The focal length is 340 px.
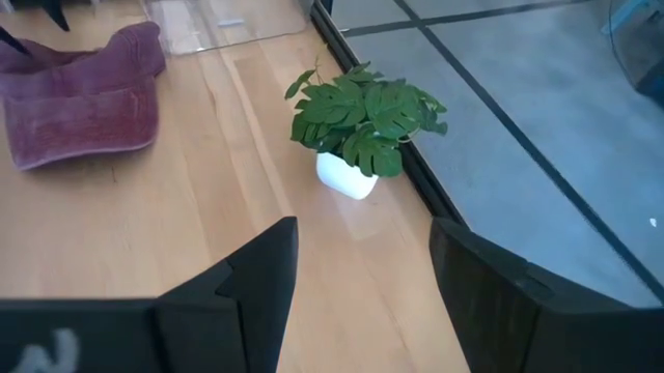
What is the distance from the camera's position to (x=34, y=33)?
46.3 centimetres

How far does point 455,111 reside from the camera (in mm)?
1757

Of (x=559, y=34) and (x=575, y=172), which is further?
(x=559, y=34)

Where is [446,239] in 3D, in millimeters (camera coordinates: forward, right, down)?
(95, 33, 15)

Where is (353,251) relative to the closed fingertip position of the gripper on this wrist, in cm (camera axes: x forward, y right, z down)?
(24.4, 1.2, 4.9)

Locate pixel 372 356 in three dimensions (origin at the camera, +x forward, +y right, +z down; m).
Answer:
(0.301, 0.037, 0.152)

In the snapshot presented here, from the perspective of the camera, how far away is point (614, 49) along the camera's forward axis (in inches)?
88.21

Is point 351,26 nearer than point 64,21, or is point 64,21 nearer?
point 64,21

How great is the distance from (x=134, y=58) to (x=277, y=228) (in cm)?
40.7

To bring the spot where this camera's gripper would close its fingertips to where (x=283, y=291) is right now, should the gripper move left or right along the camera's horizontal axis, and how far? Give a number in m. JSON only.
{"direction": "left", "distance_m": 0.023}

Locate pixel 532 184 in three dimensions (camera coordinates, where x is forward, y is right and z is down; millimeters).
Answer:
(1564, 937, -7)

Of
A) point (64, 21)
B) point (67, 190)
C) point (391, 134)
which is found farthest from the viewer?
point (64, 21)

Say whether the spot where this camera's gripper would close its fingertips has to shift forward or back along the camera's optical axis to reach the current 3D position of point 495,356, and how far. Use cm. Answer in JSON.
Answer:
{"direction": "back", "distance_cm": 3.6}

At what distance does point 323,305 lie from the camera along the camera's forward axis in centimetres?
32.0

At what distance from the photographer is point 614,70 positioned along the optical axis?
2.121m

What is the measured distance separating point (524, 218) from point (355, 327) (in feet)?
4.618

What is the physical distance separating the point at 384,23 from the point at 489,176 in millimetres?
1187

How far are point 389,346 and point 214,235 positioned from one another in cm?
20.0

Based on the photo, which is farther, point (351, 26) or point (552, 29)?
point (552, 29)

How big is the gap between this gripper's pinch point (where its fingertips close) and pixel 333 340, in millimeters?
230

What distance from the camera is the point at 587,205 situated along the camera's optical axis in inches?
60.66

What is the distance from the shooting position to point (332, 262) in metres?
0.343

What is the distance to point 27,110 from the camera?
344mm

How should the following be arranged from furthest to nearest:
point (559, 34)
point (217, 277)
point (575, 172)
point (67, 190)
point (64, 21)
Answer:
point (559, 34) > point (575, 172) > point (64, 21) > point (67, 190) > point (217, 277)

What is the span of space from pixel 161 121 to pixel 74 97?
0.286 feet

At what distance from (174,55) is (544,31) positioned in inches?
102.87

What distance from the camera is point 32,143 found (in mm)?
333
